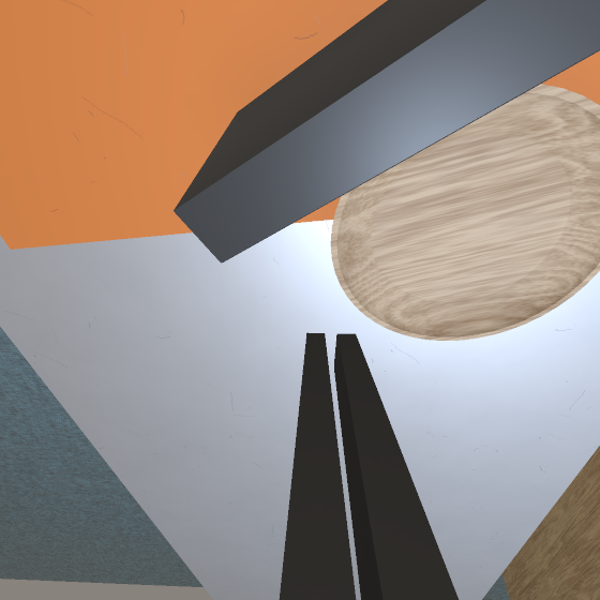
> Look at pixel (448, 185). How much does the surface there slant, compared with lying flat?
0°
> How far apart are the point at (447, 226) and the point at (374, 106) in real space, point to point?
161 millimetres
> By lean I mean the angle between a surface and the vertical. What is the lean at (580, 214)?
67°
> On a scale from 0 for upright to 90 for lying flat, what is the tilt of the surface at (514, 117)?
65°
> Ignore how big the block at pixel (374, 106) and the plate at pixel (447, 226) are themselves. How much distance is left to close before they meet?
23 millimetres
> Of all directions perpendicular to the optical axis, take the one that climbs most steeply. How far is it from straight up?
50°
